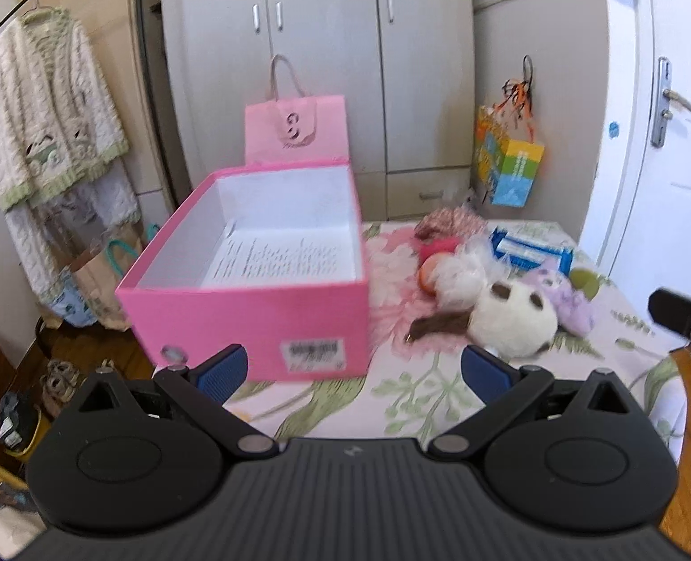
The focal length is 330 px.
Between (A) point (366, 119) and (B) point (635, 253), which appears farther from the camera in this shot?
(A) point (366, 119)

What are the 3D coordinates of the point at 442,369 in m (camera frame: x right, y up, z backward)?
(0.088, -0.082, -0.288)

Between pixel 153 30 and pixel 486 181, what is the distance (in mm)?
1272

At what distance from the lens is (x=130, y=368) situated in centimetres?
111.6

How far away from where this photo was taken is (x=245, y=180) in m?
0.455

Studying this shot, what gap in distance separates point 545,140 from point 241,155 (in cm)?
93.8

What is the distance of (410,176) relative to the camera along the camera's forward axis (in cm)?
117.8

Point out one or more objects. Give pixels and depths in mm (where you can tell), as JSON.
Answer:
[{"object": "floral table", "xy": [427, 391], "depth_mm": 270}, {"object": "pink box", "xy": [258, 280]}]

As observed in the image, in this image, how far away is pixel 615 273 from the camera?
670 millimetres

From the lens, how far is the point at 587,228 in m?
0.606

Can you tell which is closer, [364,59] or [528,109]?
[528,109]

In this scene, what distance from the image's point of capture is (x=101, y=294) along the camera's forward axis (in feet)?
3.186

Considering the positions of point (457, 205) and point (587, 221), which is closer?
point (587, 221)

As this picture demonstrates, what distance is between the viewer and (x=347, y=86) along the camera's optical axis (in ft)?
3.131

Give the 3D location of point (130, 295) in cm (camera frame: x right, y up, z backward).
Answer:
(-16.8, -1.3, -22.2)

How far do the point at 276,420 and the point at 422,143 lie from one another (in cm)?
109.8

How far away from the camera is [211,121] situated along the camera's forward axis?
3.115ft

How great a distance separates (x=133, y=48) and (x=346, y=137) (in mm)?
894
